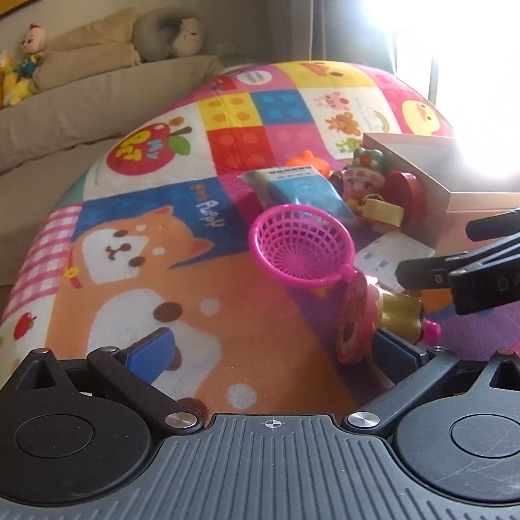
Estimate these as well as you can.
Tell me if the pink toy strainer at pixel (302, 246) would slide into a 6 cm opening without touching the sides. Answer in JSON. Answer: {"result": false}
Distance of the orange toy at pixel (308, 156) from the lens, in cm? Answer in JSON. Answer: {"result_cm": 36.9}
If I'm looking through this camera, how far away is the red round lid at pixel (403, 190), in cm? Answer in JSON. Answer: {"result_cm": 26.6}
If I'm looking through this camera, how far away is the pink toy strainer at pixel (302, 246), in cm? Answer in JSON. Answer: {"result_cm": 26.1}
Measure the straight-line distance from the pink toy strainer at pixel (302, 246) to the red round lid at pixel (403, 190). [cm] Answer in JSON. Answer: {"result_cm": 11.0}
